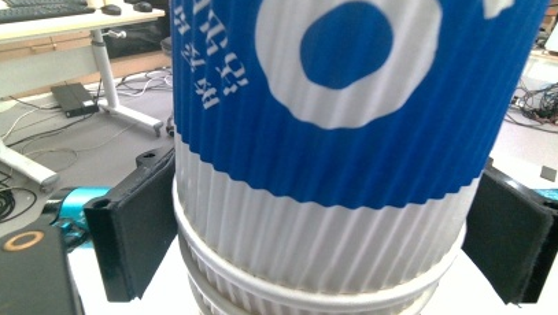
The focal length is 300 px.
> Of point <76, 177> and point <122, 84>, which has the smaller depth?
point <76, 177>
> Of point <48, 108> and point <554, 44>, which has the smaller depth?
point <48, 108>
> Of point <21, 119> and point <347, 275>, which has the smaller depth?
point <347, 275>
> Depth estimate for point <84, 55>, please. (Unit: m) Roughly is fine. Just the number.
1.5
> Any idea how far point <48, 108> is from point <347, 275> (m)? Roughly is fine. Just the number.
2.3
> Can you measure point <122, 84> to point <84, 55> (m)? Roughly is fine. Just the number.
0.7
> distance point <21, 119> and point <554, 44>
(Unit: m) Roughly is fine. Just the number.
5.8
